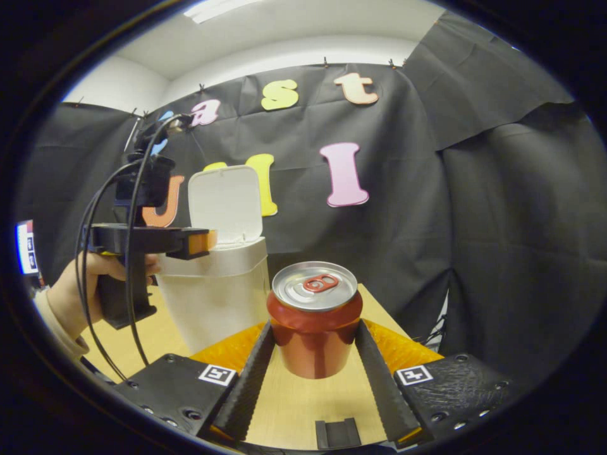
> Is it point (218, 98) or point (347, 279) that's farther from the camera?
It would be point (218, 98).
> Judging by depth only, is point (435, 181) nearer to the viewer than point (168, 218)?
Yes.
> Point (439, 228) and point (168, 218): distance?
Straight line: 1262 mm.
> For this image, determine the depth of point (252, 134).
About 857 mm.
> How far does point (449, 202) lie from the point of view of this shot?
Roughly 662 mm from the viewpoint.
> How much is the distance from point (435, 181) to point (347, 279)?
About 797 mm, straight-line.
